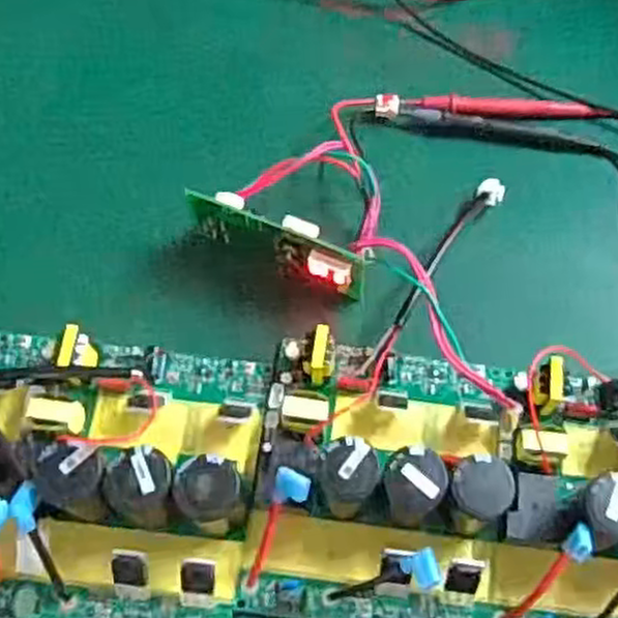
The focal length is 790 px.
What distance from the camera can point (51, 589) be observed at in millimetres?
390

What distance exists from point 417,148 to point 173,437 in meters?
0.234

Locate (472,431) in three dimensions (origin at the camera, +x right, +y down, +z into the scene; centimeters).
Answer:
(8.7, 6.5, 41.4)

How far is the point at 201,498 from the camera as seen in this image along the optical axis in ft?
1.179

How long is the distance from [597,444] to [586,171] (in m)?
0.179

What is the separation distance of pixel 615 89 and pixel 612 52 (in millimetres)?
28

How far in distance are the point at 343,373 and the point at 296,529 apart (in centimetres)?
8.4

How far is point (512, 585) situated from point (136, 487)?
18.7 centimetres

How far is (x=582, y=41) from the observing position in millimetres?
549

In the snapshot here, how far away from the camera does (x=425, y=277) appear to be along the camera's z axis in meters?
0.402

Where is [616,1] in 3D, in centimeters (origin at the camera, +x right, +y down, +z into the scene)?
(22.1, -22.1, 54.2)

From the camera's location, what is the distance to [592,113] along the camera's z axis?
0.490 meters

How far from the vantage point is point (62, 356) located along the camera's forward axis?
405mm

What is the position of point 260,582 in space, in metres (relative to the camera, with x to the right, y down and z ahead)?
(-0.023, 0.132, 0.390)

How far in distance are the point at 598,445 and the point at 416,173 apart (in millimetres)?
200

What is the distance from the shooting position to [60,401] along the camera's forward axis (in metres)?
0.413

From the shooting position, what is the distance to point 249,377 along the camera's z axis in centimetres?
43.2

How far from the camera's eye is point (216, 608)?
38.6 centimetres
